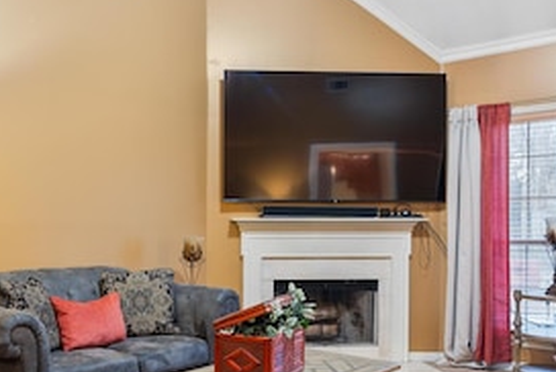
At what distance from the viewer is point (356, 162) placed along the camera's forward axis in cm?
522

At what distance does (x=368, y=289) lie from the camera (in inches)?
204

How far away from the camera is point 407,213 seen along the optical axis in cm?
528

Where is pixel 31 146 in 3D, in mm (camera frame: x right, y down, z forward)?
(-1533, -242, 3774)

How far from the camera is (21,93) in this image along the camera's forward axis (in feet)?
12.3

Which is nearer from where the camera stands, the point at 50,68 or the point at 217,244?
the point at 50,68

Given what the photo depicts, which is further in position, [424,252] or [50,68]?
[424,252]

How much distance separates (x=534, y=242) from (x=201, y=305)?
283 centimetres

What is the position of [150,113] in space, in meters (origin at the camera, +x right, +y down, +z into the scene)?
(-0.95, -0.51, 4.58)

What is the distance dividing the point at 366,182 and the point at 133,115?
1.97m

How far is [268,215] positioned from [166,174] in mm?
865

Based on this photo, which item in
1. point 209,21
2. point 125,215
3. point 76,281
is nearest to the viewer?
point 76,281

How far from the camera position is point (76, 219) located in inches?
157

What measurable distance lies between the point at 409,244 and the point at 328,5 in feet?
6.79

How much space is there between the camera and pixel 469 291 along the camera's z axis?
17.2ft

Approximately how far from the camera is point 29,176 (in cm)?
374

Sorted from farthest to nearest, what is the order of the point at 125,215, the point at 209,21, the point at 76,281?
the point at 209,21, the point at 125,215, the point at 76,281

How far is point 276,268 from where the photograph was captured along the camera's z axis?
496 centimetres

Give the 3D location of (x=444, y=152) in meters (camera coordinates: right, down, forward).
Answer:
(1.35, -0.24, 5.44)

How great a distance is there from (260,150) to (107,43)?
56.2 inches

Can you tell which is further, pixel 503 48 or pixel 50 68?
pixel 503 48

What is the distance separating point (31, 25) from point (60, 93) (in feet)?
1.39

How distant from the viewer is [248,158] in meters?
5.01
